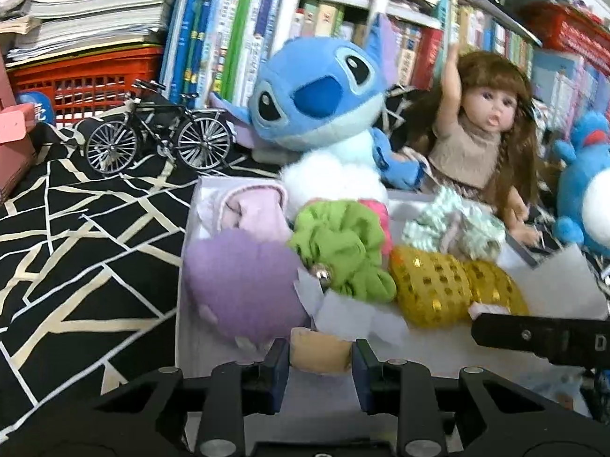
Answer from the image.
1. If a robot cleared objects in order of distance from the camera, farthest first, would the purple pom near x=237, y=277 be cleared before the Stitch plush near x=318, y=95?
no
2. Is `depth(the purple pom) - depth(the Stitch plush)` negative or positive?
negative
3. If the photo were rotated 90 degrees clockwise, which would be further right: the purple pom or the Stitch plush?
the Stitch plush
